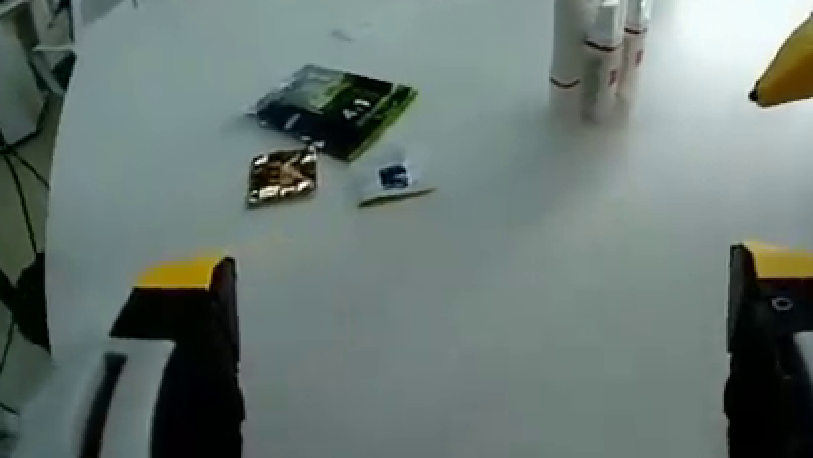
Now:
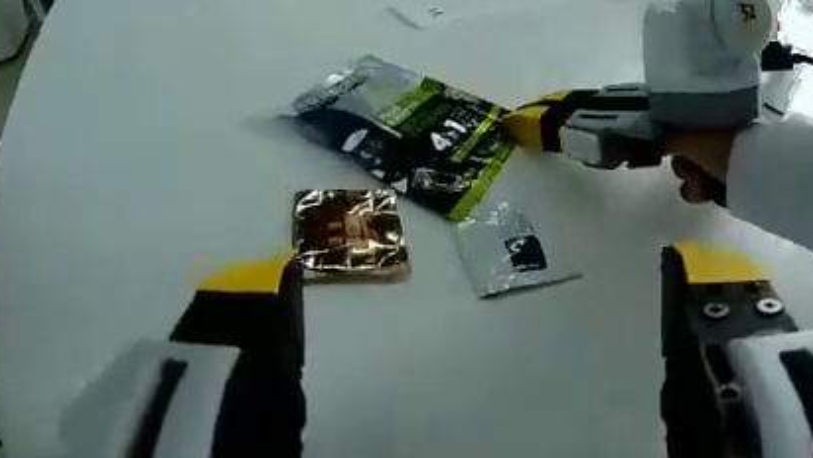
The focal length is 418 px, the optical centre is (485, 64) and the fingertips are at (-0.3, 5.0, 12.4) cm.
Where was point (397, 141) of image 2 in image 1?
[320, 118]
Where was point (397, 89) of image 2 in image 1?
[325, 84]
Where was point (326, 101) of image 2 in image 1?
[276, 101]
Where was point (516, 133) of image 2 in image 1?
[406, 99]
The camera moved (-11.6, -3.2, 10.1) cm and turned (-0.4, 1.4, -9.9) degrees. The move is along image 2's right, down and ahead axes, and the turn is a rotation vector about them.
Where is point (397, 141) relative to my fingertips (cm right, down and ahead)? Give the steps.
Match in image 1: (320, 118)
Lens distortion: too large to triangulate
Depth by eye ≈ 27.7 cm
Right of the camera ≈ -6.0 cm
Down from the camera ≈ 5.3 cm
From the fingertips = (right, down, depth) - fingertips = (-6.0, 5.3, 27.7) - (-0.3, 5.0, 12.4) = (-5.7, 0.3, 15.3) cm
Would closing now pinch that exact spot? no
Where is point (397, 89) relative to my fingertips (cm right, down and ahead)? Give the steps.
Match in image 1: (325, 84)
Lens distortion: too large to triangulate
Depth by eye ≈ 33.0 cm
Right of the camera ≈ -7.1 cm
Down from the camera ≈ 2.1 cm
From the fingertips = (right, down, depth) - fingertips = (-7.1, 2.1, 33.0) - (-0.3, 5.0, 12.4) = (-6.8, -2.9, 20.6) cm
Would closing now pinch that exact spot? no
